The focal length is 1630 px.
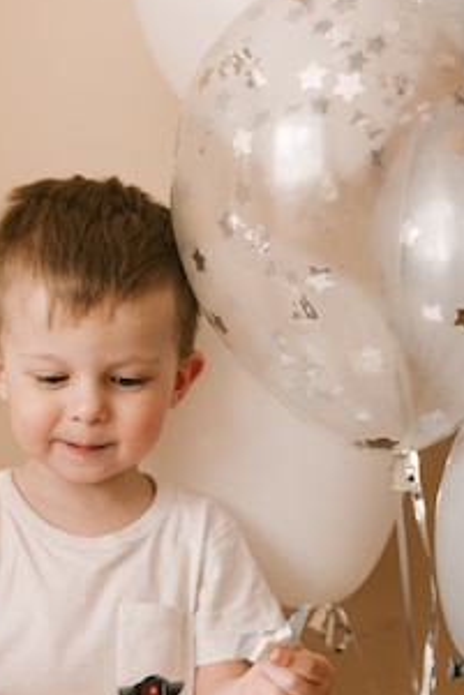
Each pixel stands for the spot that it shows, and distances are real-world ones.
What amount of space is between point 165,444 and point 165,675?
0.19m

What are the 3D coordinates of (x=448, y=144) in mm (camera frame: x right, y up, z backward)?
(134, 125, -1018)

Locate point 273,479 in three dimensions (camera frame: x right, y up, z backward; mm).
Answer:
(32, -102, -1266)

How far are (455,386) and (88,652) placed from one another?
0.35 metres

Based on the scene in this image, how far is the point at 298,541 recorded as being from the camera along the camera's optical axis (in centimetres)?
127

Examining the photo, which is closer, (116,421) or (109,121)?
(116,421)

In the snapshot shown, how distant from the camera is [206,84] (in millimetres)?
1066

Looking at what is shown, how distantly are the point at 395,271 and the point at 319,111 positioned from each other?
108 millimetres

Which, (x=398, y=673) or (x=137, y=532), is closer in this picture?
(x=137, y=532)

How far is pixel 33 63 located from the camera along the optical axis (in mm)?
1380

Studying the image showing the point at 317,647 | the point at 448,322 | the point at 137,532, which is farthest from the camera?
the point at 317,647

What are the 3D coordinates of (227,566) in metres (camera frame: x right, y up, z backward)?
(0.00, -0.17, -1.25)

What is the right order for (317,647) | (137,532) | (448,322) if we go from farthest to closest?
(317,647) → (137,532) → (448,322)

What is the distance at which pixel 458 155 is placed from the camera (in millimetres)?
1019

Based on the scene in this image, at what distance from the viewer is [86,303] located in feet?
3.81

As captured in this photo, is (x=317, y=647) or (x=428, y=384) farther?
(x=317, y=647)

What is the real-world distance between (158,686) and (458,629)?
0.31 m

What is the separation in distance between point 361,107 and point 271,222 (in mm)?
89

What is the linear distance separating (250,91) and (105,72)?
0.40 meters

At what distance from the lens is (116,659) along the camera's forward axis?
121 cm

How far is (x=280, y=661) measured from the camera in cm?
106

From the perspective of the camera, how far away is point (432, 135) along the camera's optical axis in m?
1.02

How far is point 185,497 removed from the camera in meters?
1.28
